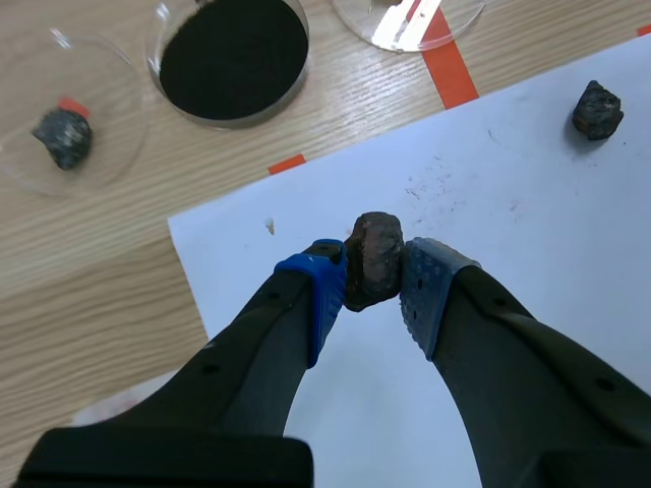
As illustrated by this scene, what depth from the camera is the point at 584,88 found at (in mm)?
208

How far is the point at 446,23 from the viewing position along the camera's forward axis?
20.8 centimetres

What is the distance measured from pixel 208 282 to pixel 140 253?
0.038 meters

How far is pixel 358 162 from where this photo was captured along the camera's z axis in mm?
210

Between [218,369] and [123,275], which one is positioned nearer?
[218,369]

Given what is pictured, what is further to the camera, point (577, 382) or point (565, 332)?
point (565, 332)

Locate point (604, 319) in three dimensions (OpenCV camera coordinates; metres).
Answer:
(0.140, 0.035, 0.202)

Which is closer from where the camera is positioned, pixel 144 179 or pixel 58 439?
pixel 58 439

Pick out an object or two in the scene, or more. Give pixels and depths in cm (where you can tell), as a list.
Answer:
- brown mineral [375, 259]: 14.7 cm
- small black rock [599, 111]: 19.3 cm
- clear dish [115, 153]
- white paper [539, 234]: 20.5 cm
- dark grey rock [64, 135]: 19.6 cm

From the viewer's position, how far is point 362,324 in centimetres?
20.4

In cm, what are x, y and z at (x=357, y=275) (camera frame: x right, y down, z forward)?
(1.1, 0.9, 15.0)

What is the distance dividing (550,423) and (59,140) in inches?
9.05

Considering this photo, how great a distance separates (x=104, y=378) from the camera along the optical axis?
0.203m

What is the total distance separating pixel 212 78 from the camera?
20.6 centimetres

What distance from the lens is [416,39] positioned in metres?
0.208

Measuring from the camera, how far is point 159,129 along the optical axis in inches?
8.33

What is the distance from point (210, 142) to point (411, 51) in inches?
4.58

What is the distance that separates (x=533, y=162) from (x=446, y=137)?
4.8 centimetres
